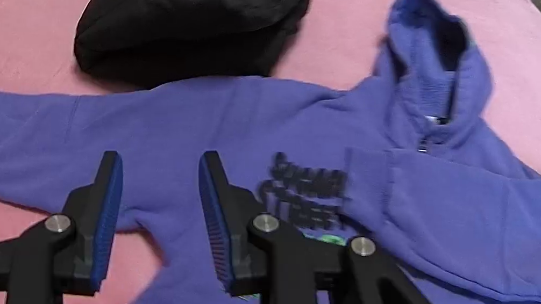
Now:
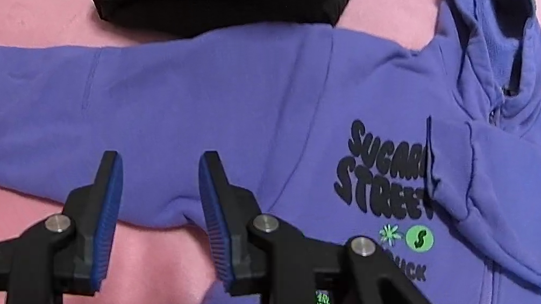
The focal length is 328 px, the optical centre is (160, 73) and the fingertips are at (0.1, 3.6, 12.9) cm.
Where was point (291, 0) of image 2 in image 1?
[227, 58]
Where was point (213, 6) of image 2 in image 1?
[166, 64]
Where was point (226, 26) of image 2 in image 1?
[177, 79]
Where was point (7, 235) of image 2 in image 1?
[7, 236]
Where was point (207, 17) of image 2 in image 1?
[164, 72]
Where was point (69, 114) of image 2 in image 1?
[54, 146]
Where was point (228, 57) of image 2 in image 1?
[175, 104]
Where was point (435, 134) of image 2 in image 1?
[354, 161]
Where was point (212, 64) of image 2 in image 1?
[163, 109]
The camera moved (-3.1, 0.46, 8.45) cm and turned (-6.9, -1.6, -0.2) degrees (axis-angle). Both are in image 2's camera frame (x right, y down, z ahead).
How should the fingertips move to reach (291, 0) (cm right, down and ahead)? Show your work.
Same point in image 1: (227, 58)
Lens distortion: too large to triangulate
Depth by eye ≈ 26.9 cm
Right of the camera ≈ 11.5 cm
Down from the camera ≈ -6.4 cm
Offset = (right, down, depth) − fingertips = (11.5, -6.4, 26.9) − (0.1, 3.6, 12.9) = (11.4, -10.0, 14.0) cm
Between the fingers? no
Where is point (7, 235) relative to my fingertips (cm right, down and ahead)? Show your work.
Same point in image 1: (7, 236)
Lens distortion: too large to triangulate
Depth by eye ≈ 21.0 cm
Right of the camera ≈ -11.7 cm
Down from the camera ≈ 12.5 cm
Offset = (right, down, depth) − fingertips = (-11.7, 12.5, 21.0) − (0.1, 3.6, 12.9) = (-11.8, 8.9, 8.1) cm
Between the fingers? no
